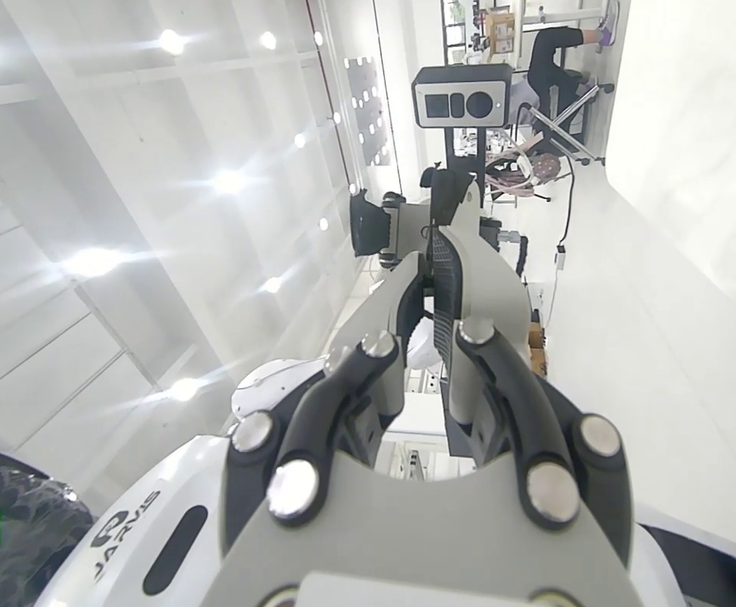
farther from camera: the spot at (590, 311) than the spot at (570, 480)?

yes

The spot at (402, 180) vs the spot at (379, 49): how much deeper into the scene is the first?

155cm

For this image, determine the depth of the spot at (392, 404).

11cm

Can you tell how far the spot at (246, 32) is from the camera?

530cm

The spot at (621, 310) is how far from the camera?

189cm

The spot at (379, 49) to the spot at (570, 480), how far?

803cm

